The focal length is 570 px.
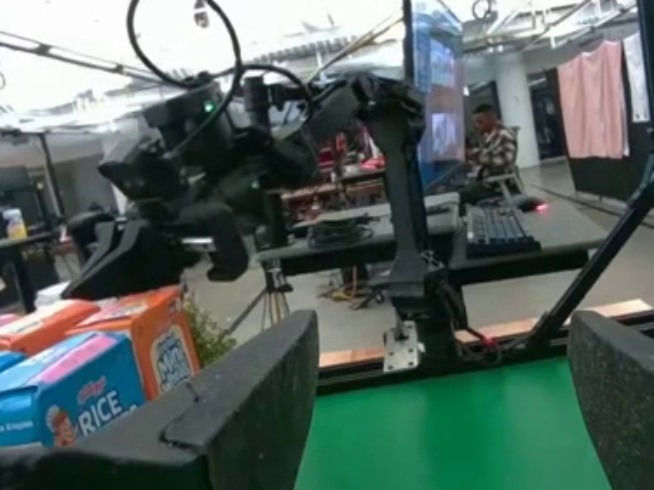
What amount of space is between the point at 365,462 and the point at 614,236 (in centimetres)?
44.9

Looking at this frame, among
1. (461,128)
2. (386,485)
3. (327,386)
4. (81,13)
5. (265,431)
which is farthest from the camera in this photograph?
(81,13)

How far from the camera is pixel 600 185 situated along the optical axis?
541.6cm

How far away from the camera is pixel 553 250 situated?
1.146 metres

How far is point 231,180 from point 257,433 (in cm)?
48.3

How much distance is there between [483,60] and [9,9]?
3.764 m

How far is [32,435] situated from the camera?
10.03 inches

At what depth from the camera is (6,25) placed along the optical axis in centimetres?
402.0

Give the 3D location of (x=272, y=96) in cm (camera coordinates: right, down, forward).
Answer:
(-12.1, -34.2, 132.0)

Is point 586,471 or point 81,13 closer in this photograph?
point 586,471

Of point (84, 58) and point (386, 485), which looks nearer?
point (386, 485)

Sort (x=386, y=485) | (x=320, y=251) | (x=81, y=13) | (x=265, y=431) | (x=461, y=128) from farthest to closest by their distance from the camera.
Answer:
(x=81, y=13)
(x=461, y=128)
(x=320, y=251)
(x=386, y=485)
(x=265, y=431)

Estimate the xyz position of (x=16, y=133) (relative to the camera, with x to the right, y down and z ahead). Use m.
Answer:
(-2.697, -0.982, 5.261)

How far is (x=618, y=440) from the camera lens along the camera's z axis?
82mm

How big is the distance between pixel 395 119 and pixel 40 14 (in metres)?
4.308

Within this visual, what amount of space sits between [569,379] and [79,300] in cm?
57.8

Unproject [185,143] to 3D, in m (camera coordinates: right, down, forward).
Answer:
(-0.122, -0.089, 0.511)

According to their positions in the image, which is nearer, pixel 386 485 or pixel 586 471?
pixel 586 471

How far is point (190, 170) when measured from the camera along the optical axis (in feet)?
1.718

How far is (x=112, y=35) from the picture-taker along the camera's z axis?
4.883 m

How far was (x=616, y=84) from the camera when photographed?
194.59 inches

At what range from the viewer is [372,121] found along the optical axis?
0.751 metres

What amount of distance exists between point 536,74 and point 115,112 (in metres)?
3.924
